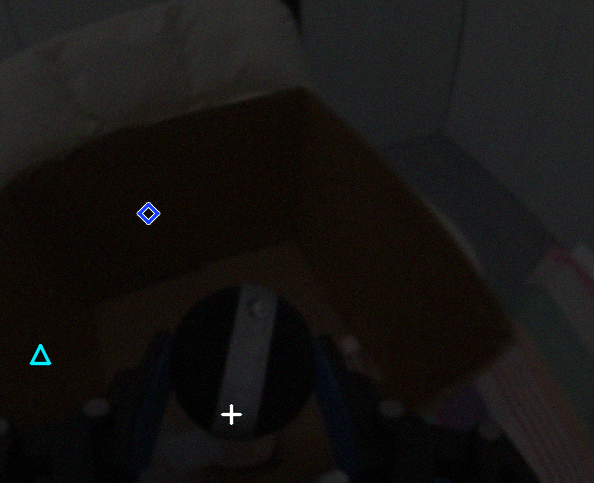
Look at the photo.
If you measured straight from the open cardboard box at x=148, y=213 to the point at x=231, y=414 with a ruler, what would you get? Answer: About 0.275 m, straight-line.
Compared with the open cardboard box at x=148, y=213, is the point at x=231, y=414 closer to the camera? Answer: yes
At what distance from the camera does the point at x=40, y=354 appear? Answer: 0.214 m from the camera.
